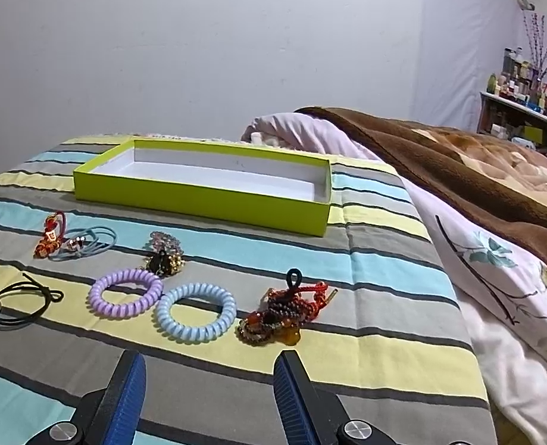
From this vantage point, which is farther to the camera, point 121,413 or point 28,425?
point 28,425

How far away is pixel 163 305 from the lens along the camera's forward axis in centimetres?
22.9

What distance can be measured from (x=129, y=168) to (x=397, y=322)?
391 millimetres

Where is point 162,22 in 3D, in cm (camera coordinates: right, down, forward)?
(-38.8, -78.6, 122.5)

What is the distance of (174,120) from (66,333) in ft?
4.418

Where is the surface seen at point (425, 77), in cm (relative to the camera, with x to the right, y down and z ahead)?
(88.1, -82.5, 184.3)

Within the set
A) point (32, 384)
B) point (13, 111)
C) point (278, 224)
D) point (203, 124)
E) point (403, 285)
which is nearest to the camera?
point (32, 384)

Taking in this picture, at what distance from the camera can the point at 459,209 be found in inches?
24.45

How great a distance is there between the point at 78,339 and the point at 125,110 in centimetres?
132.1

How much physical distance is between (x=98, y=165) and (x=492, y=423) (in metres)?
0.470

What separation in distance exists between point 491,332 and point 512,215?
322 mm

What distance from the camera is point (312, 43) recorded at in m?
1.513

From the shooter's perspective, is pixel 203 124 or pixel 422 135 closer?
pixel 422 135

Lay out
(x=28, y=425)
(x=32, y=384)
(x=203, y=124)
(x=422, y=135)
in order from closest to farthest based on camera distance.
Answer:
1. (x=28, y=425)
2. (x=32, y=384)
3. (x=422, y=135)
4. (x=203, y=124)

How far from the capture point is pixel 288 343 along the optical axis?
22.4 centimetres

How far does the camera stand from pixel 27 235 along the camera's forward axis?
0.978 ft

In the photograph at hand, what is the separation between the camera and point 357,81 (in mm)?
1685

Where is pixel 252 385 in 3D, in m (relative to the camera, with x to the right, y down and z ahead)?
(-0.010, 0.090, 0.190)

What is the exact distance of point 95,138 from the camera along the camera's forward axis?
61.5cm

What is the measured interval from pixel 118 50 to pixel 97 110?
0.255 metres

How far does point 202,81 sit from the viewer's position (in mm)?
1403

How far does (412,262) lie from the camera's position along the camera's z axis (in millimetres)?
325

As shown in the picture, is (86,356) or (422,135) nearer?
(86,356)
